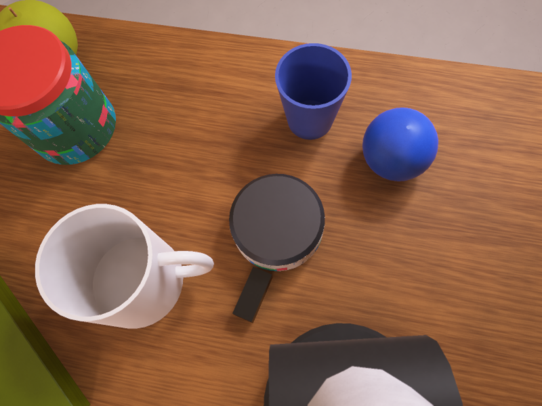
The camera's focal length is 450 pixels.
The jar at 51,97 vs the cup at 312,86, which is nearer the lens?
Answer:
the jar
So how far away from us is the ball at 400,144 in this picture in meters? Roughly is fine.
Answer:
approx. 0.38 m
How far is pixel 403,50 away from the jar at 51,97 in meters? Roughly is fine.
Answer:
approx. 1.19 m
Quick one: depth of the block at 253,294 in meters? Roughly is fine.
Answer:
approx. 0.39 m
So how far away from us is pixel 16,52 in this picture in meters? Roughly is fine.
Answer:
approx. 0.37 m
